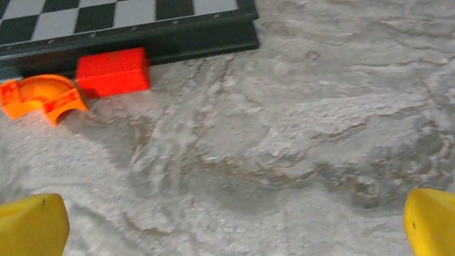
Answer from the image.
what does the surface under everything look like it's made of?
marble or similar stone

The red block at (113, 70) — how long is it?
64 millimetres.

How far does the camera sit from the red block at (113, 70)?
307 millimetres.

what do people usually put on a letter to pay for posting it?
a stamp

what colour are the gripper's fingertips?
yellow

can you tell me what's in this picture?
a red block and a curved orange piece sit next to a black and white checkered board on a grey, streaky surface, with two yellow gripper tips at the edges.

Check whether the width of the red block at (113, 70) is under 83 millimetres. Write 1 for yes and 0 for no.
1

